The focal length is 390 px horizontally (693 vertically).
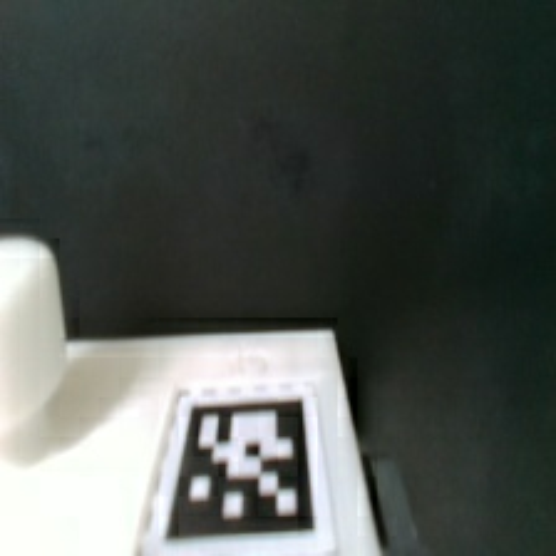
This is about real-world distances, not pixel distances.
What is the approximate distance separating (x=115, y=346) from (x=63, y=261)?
17 mm

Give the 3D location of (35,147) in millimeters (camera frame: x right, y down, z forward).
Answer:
(-53, -15, 84)

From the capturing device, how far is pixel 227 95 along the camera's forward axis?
0.082 meters

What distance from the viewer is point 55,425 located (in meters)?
0.071

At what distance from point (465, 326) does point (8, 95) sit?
0.340 ft

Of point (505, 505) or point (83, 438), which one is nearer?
point (83, 438)

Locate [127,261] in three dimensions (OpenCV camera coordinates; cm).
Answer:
(-3.5, -0.1, 8.8)

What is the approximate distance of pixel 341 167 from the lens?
0.085 m

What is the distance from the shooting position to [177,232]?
8.7cm

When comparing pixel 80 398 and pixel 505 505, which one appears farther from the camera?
pixel 505 505

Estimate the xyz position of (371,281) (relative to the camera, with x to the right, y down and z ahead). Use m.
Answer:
(0.020, 0.001, 0.088)

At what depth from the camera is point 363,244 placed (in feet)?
0.286

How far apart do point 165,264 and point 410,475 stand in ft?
0.213

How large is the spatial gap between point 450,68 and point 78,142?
79 millimetres

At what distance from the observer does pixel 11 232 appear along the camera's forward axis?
8.7cm

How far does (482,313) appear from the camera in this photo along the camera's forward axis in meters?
0.089

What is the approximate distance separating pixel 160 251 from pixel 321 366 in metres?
0.039

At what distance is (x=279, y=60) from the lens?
8.1 centimetres

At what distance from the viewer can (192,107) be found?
0.083 m

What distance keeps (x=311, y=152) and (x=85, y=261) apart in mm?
52

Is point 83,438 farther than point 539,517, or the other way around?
point 539,517
